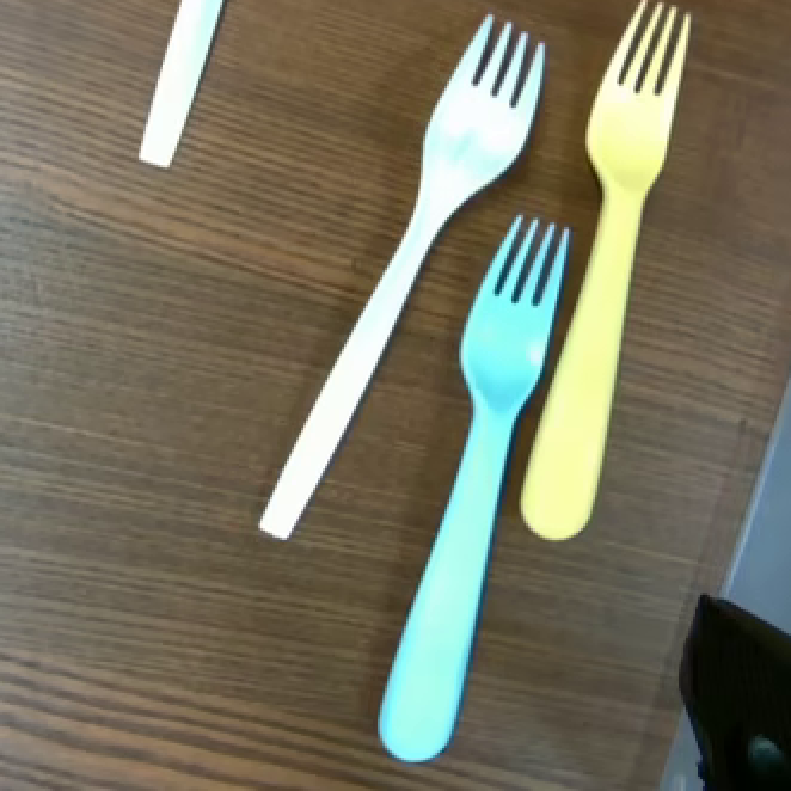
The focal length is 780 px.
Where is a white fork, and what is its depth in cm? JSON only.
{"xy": [409, 268], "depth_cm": 22.8}
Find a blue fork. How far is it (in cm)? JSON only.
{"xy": [481, 493], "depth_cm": 22.6}
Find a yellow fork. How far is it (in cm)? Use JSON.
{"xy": [608, 268], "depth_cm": 23.0}
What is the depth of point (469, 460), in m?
0.226
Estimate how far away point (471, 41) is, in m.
0.233
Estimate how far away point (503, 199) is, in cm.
23.4
